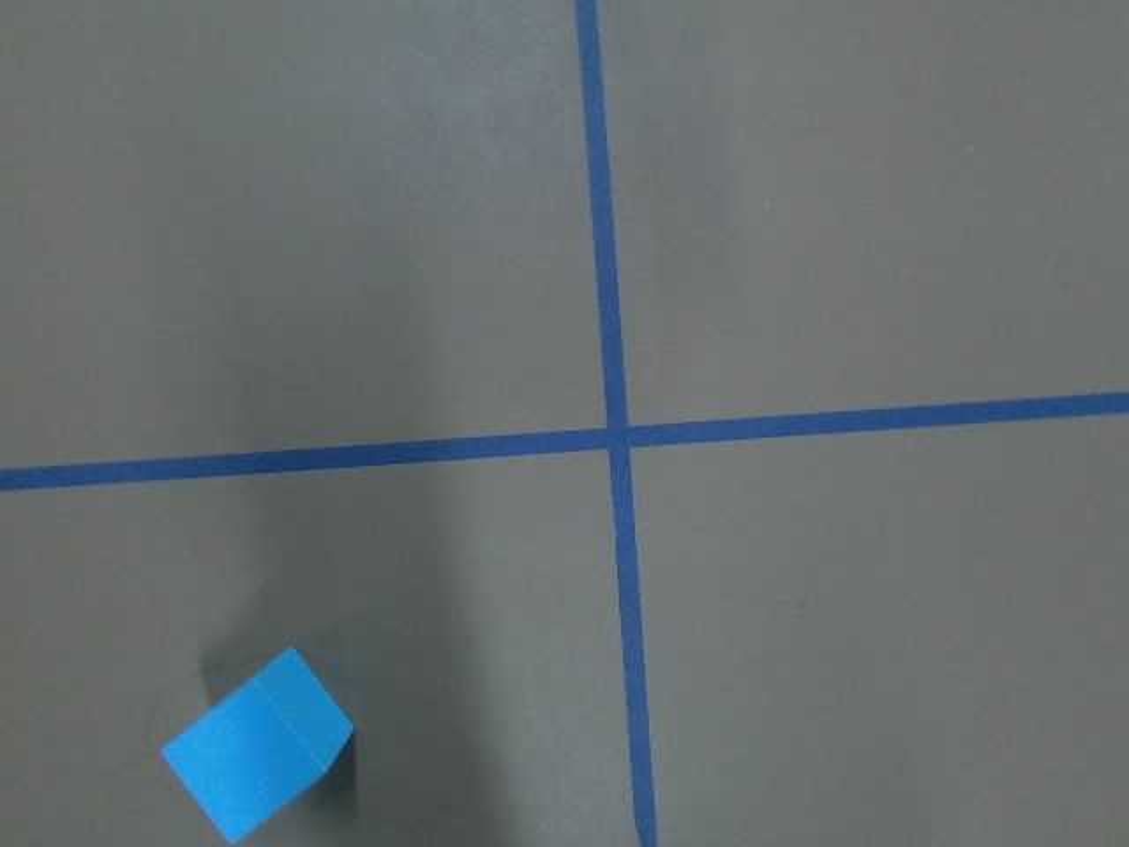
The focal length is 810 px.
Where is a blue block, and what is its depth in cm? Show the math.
Position in the image: (272, 740)
Endpoints: (195, 800), (328, 694)
Apparent span = √((328 - 195)² + (800 - 694)²) = 170 px
True span ≈ 6.6 cm
Distance = focal length · true span / apparent span = 810 · 6.6 / 170 = 31.4 cm
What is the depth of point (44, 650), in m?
0.372
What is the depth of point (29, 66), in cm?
37.5
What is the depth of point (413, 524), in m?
0.373
